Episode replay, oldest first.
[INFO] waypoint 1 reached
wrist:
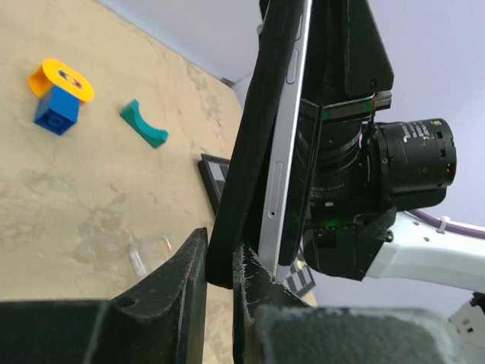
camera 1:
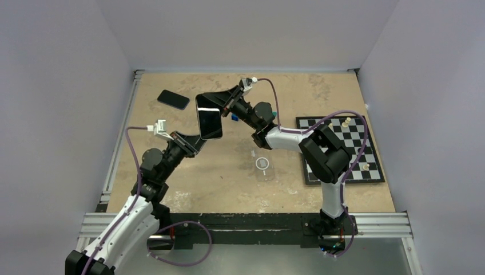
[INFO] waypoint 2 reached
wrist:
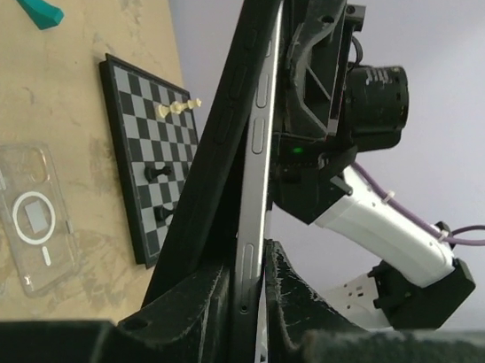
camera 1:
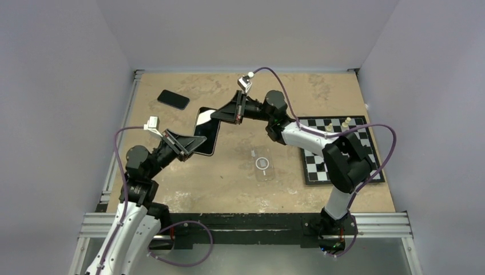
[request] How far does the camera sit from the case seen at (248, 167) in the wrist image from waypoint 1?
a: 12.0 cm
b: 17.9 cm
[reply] a
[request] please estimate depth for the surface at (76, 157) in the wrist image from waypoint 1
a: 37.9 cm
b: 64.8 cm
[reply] a
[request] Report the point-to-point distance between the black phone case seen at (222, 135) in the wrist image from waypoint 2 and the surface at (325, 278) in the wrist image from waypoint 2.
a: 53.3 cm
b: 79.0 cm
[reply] b
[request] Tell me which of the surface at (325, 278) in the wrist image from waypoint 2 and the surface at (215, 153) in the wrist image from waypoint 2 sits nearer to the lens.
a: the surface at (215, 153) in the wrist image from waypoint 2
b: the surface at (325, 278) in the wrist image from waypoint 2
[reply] a
